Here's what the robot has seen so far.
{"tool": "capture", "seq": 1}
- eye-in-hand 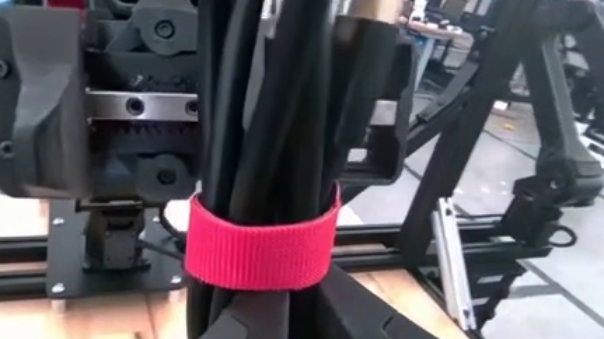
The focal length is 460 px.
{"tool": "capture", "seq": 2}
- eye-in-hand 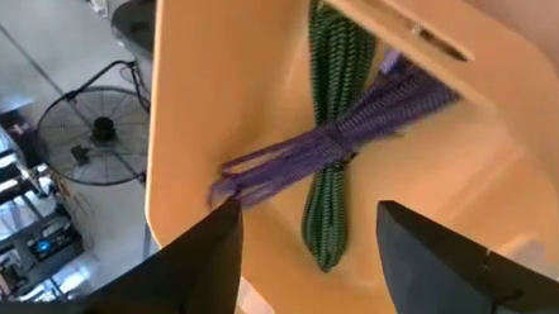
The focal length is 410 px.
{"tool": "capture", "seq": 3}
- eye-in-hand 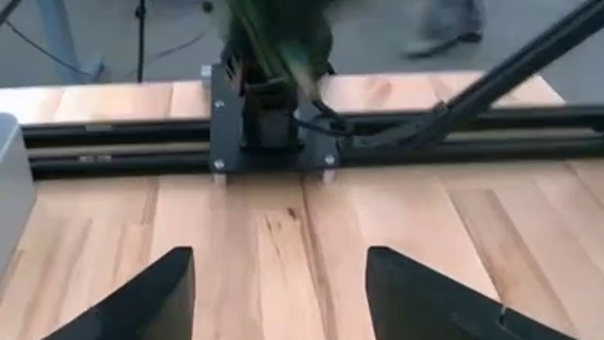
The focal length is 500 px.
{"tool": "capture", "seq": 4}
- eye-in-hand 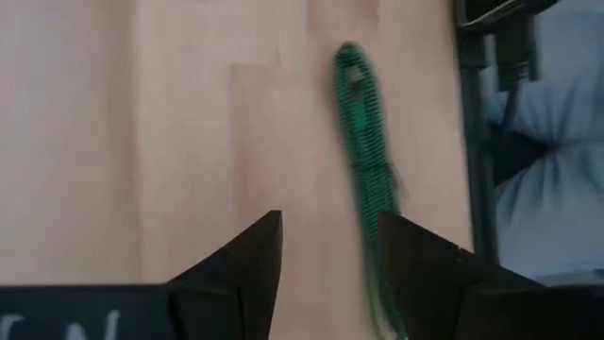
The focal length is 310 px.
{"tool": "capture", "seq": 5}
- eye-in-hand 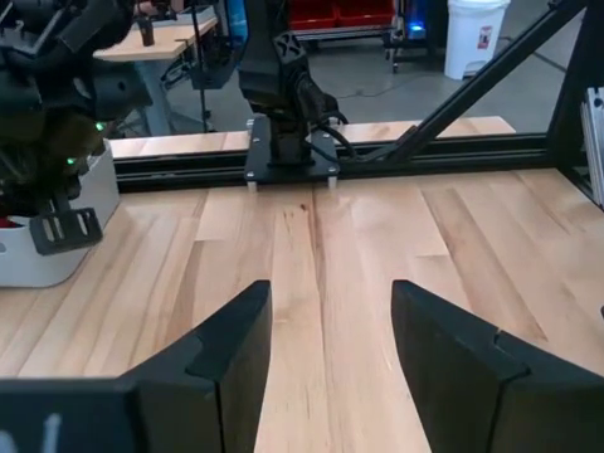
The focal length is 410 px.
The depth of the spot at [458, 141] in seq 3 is fifty-four centimetres.
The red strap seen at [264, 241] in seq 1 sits eight centimetres from the camera.
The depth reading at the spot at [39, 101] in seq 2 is three hundred seventeen centimetres.
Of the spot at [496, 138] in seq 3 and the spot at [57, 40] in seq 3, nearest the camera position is the spot at [496, 138] in seq 3.
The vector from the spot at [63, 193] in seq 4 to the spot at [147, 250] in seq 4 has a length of five centimetres.
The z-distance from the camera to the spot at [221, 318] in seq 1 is seven centimetres.
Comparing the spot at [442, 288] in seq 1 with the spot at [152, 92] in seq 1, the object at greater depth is the spot at [442, 288] in seq 1.
